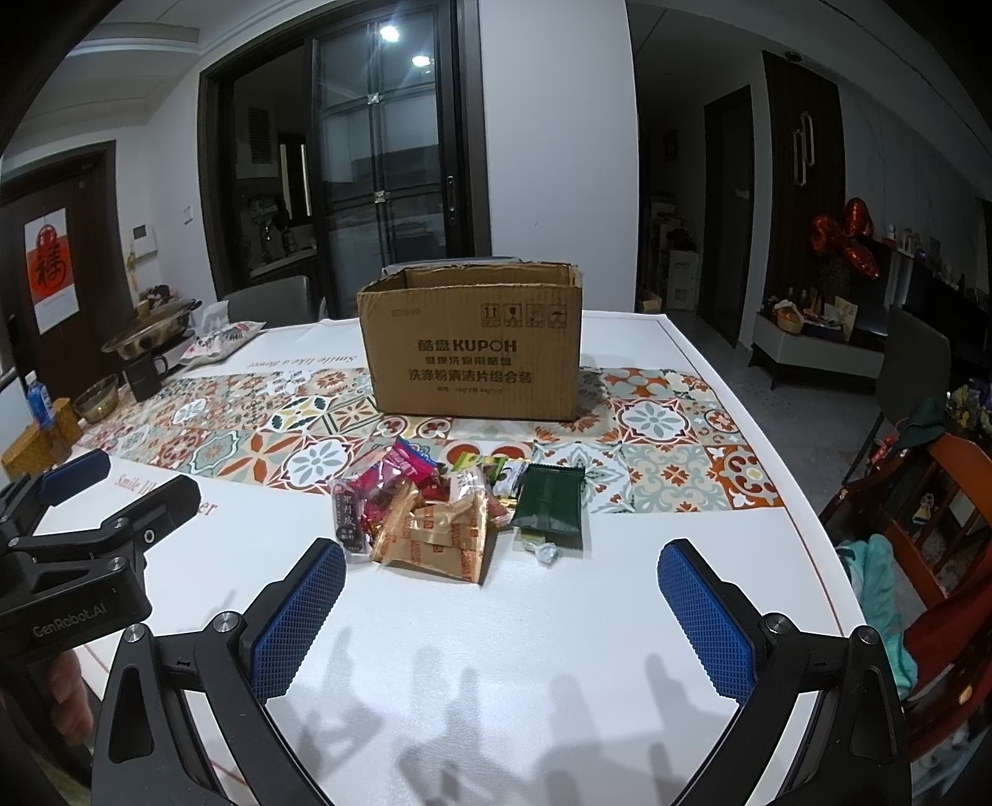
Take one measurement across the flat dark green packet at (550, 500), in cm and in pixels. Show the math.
Real size ≈ 5.0 cm
Opposite edges: (518, 497), (580, 503)
Size in the image = sqrt((580 - 518)^2 + (503 - 497)^2) = 62 px
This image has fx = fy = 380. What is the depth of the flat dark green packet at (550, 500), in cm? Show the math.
Depth = focal length * real size / size in the image = 380 * 5.0 / 62 = 30.6 cm
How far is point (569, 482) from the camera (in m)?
0.32
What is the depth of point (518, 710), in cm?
17.4
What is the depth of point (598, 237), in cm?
135.3
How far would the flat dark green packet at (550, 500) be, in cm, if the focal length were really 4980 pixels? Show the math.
Depth = focal length * real size / size in the image = 4980 * 5.0 / 62 = 401.6 cm
